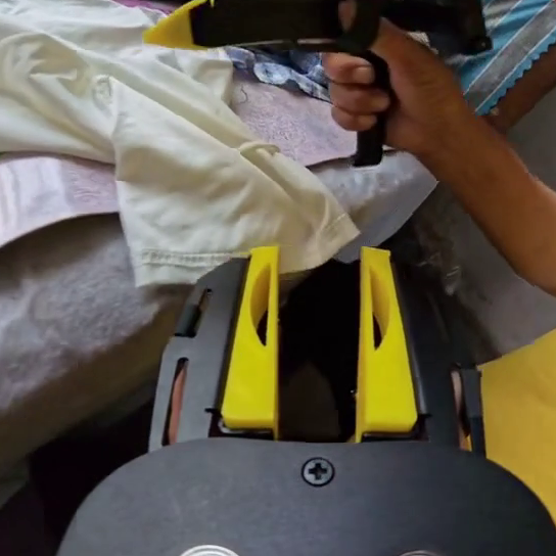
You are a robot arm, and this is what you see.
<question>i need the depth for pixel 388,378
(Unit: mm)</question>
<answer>72 mm.</answer>
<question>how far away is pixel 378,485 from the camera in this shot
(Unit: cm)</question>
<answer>4.6 cm.</answer>
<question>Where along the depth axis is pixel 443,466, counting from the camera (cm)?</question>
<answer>4.6 cm.</answer>
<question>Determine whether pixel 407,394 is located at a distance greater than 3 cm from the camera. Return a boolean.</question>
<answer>True</answer>
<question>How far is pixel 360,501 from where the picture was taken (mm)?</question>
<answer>44 mm.</answer>
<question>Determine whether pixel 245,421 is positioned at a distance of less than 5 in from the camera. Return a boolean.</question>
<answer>True</answer>
